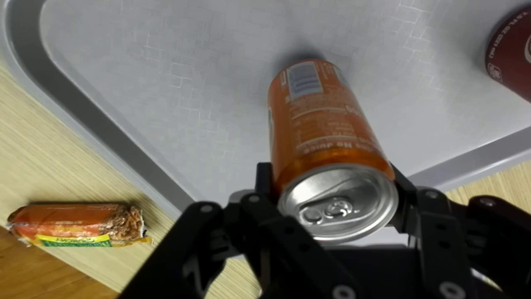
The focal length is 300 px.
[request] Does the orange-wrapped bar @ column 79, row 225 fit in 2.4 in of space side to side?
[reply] Yes
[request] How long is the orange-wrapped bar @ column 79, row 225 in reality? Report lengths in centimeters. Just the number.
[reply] 12.3
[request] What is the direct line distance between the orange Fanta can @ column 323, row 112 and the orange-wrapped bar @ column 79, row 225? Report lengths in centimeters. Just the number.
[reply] 25.6
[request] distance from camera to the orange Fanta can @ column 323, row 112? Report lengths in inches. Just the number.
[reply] 5.6
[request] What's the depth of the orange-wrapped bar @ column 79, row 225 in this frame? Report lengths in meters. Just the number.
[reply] 0.279
